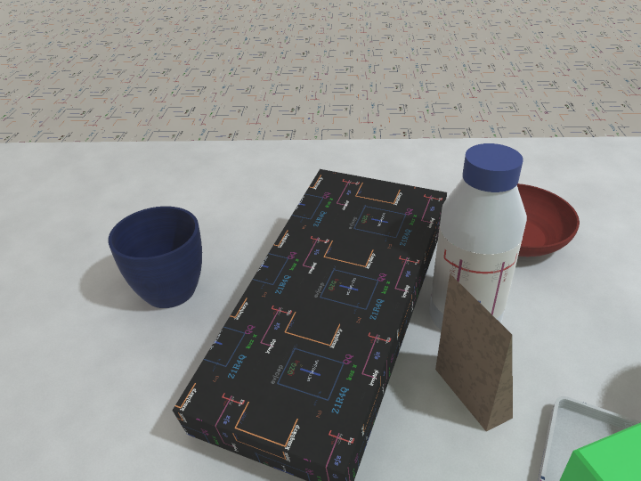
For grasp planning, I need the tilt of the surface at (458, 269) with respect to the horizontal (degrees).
90
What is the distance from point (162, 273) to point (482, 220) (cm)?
19.8
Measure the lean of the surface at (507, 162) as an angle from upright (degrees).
90
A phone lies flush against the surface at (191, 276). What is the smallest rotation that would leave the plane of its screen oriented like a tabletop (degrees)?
78
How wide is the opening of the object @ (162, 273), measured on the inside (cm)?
5.4
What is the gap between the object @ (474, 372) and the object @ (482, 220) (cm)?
1.6
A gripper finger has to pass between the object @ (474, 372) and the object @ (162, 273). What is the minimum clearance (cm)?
16.4
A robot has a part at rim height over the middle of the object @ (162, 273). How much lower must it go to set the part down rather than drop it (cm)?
4.7
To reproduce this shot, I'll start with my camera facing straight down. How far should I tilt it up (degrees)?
52
